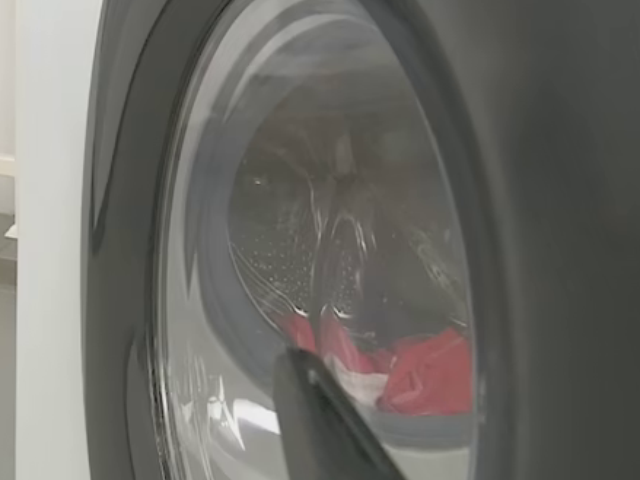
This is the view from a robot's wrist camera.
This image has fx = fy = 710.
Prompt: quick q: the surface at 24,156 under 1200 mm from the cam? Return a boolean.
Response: true

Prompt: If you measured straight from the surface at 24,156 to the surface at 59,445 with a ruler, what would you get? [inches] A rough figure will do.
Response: Close to 10 in.

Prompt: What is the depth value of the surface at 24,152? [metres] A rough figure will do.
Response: 0.50 m from the camera.

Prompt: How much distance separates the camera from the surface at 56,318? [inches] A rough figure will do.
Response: I'd say 21 in.

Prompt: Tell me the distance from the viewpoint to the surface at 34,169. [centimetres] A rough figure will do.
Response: Depth: 50 cm.

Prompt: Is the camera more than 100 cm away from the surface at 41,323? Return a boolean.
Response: false

